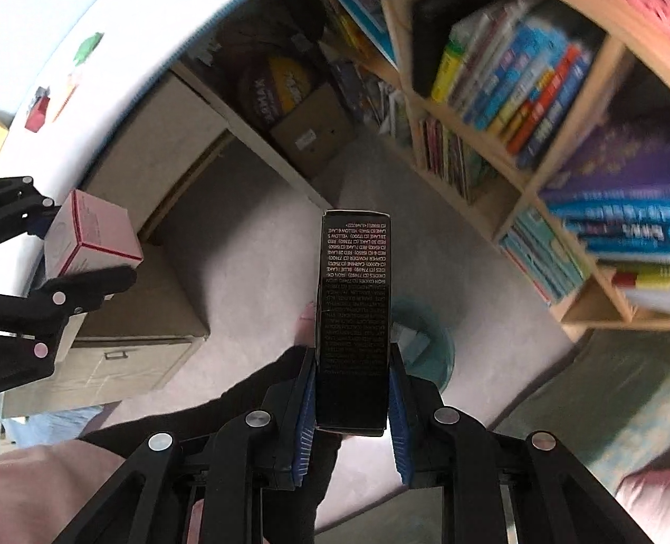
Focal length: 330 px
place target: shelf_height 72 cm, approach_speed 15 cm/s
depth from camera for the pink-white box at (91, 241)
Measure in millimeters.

119

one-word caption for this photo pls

Gripping

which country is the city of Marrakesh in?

Morocco

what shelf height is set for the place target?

72 cm

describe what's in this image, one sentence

A black gripper holds a narrow dark box with fine print above a grey floor, with wooden bookshelves, a white desk and a second gripper holding a pink and white box around it.

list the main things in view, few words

grippers, small boxes, bookshelf, books, desk, teal bin

